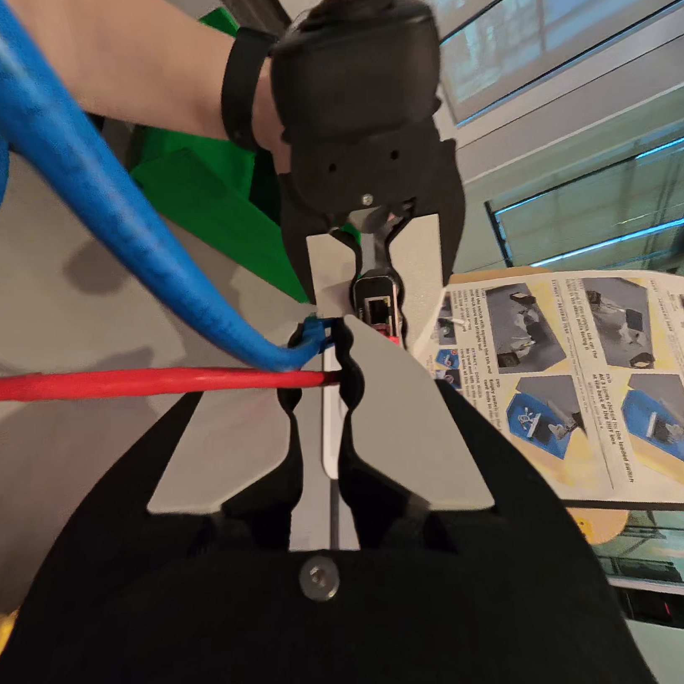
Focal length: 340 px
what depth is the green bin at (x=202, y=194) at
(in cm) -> 31.6
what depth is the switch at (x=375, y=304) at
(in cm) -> 17.9
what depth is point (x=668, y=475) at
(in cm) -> 37.8
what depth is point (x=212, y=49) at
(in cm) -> 21.1
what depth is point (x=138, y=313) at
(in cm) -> 30.8
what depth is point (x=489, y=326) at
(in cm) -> 46.8
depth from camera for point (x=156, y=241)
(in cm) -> 4.7
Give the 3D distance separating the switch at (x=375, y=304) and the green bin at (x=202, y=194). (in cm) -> 23.8
